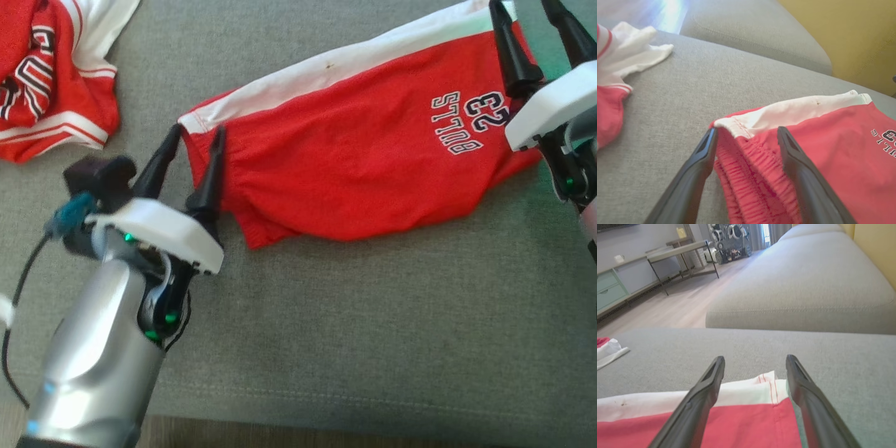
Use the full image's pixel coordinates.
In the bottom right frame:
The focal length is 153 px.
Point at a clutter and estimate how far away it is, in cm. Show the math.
Location: (731, 240)
Edges: (714, 244), (748, 237)
Span in pixels = sqrt((748 - 714)**2 + (244 - 237)**2) = 35 px
True span ~ 67.0 cm
Depth = focal length * true span / span in pixels = 153 * 67.0 / 35 = 292.9 cm
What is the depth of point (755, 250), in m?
3.23
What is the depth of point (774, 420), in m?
0.13
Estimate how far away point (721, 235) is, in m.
3.03
